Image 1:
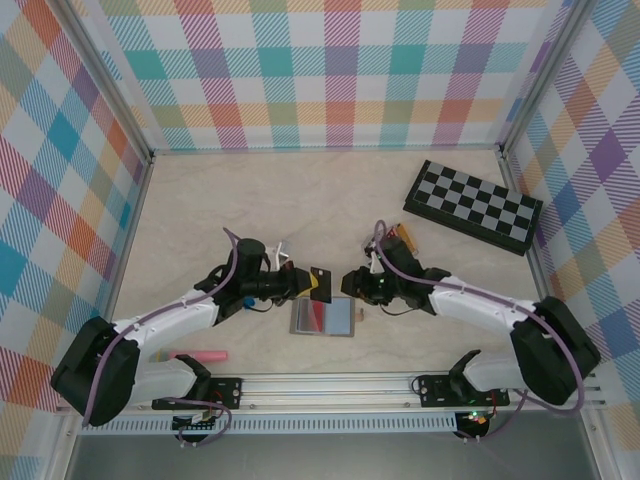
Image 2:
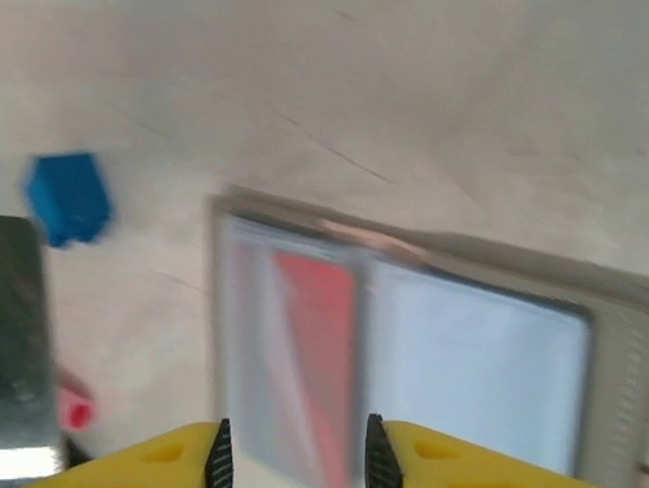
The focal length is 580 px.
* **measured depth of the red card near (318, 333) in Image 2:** 7.7in.
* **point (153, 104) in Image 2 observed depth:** 10.2in.
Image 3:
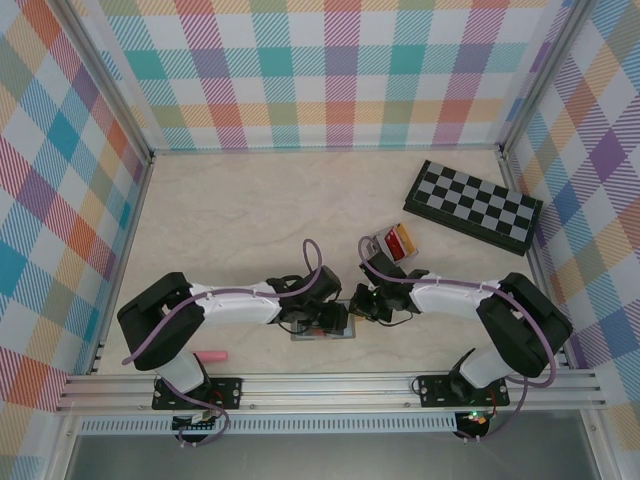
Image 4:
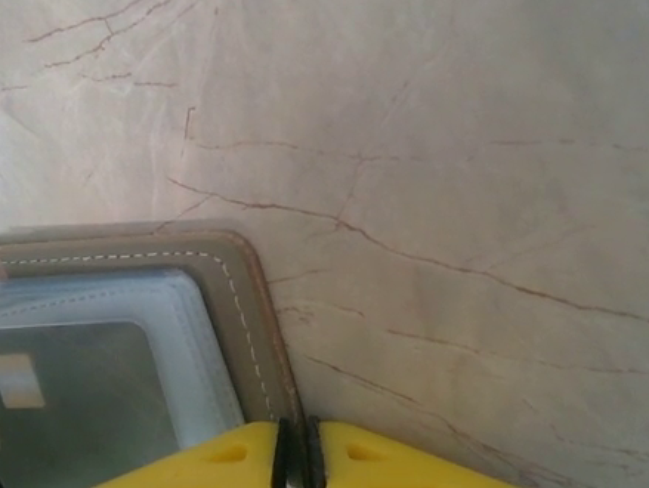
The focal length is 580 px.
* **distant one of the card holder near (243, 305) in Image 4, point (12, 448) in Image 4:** Point (12, 448) in Image 4.
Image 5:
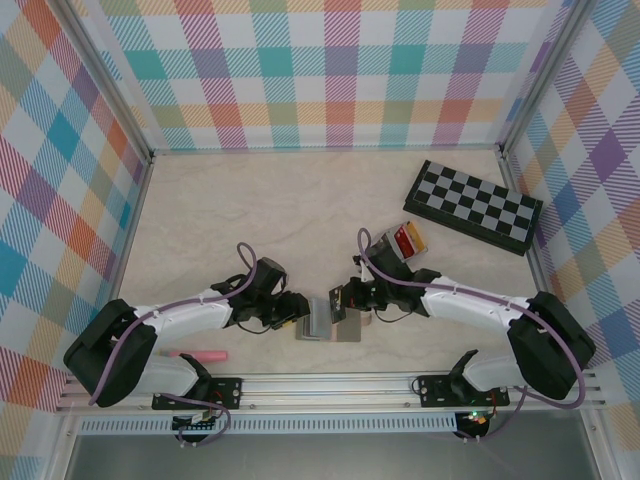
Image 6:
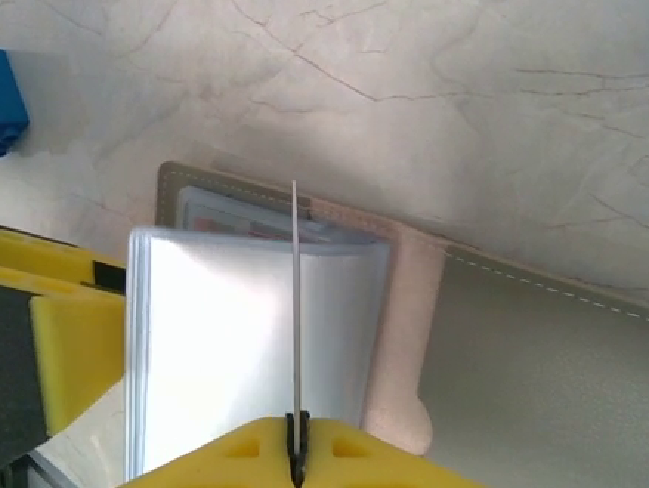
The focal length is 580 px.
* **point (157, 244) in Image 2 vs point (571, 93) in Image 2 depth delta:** 5.6in.
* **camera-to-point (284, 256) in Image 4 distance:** 3.2in.
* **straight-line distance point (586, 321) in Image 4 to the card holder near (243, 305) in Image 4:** 1.8in.
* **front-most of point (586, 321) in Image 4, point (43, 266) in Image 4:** Point (586, 321) in Image 4.
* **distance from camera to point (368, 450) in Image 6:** 3.1in.
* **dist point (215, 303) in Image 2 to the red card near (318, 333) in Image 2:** 2.9in.
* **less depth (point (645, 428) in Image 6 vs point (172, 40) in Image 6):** Point (645, 428) in Image 6.
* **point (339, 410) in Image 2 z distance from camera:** 7.7in.
